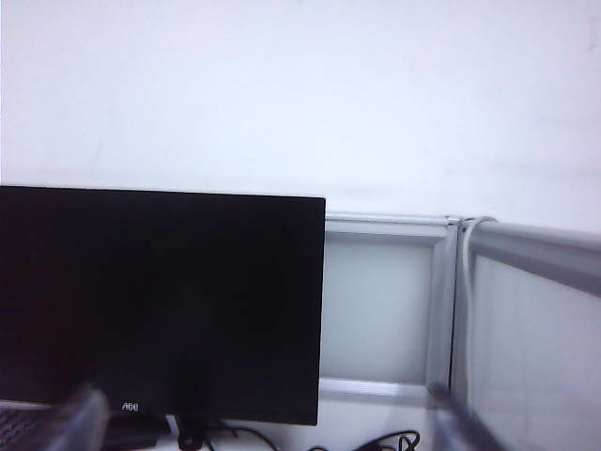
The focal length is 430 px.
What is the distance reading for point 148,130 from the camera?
2.426 ft

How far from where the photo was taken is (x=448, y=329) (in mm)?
692

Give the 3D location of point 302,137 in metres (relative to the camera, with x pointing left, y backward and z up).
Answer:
(0.005, -0.727, 0.147)

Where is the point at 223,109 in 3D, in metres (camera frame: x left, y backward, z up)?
(0.142, -0.732, 0.196)

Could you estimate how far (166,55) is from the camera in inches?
28.91

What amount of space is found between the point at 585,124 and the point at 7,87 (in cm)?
98.8

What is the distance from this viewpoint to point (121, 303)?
2.012 feet

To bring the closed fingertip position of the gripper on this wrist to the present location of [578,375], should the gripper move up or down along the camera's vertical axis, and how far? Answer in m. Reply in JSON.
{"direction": "down", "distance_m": 0.131}

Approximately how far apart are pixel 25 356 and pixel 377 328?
1.786 ft

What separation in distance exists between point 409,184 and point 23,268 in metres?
0.608

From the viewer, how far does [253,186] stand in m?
0.734

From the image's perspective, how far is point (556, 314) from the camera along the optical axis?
0.513 m

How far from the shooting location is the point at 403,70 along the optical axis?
0.717 m

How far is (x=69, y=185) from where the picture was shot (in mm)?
749

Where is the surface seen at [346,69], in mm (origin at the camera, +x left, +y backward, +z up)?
(-69, -721, 259)

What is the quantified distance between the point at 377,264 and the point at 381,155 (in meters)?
0.185

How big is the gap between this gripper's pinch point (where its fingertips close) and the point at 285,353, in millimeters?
519

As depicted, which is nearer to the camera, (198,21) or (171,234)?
(171,234)

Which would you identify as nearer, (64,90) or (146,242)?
(146,242)

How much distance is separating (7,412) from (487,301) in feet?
2.616

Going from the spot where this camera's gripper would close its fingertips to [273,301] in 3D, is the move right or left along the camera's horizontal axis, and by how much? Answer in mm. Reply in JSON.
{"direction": "left", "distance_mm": 36}

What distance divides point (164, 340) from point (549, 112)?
27.77 inches

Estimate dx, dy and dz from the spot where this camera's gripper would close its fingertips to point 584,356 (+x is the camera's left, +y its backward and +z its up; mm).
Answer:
(-316, -376, -109)

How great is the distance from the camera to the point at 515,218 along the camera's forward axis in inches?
28.15
